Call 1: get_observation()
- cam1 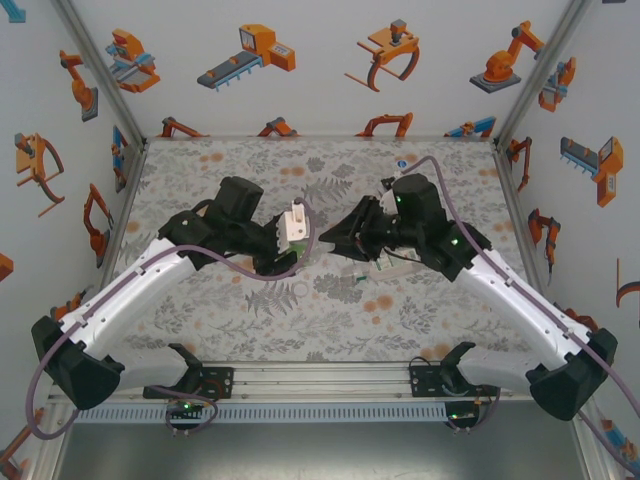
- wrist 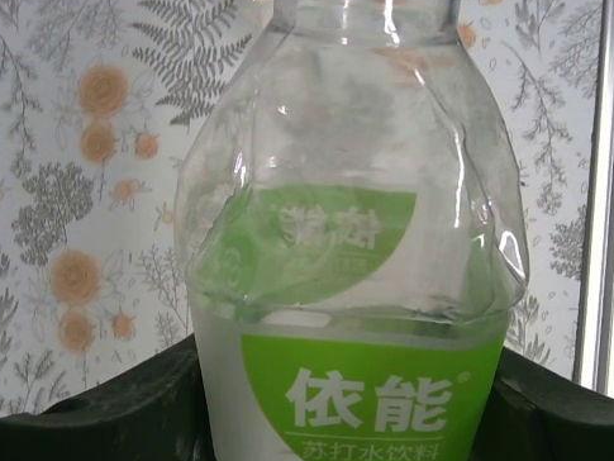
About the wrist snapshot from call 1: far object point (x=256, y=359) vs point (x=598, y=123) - Point (x=598, y=123)
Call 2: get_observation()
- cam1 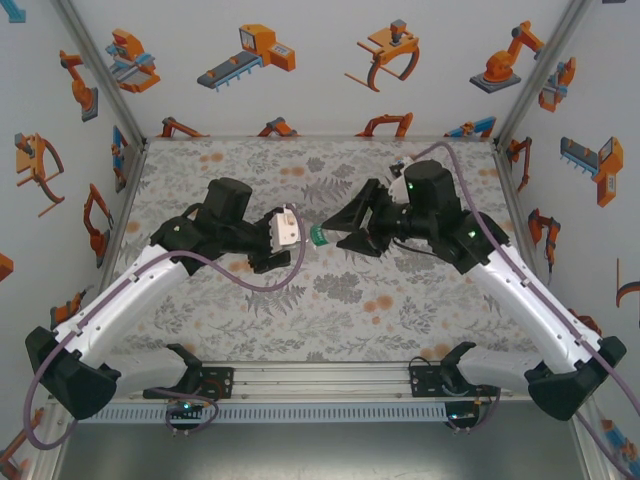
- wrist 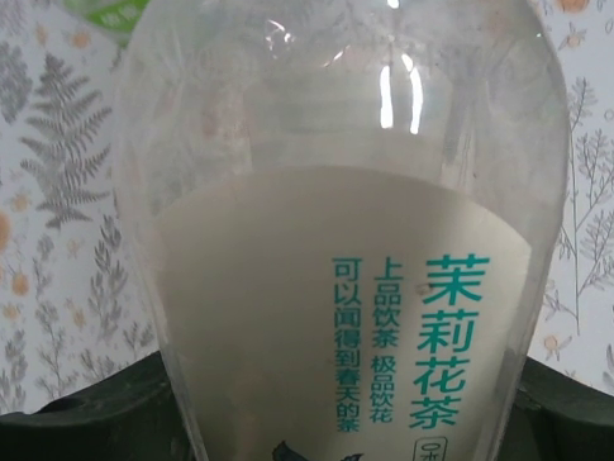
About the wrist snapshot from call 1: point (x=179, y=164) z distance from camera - 38.8 cm
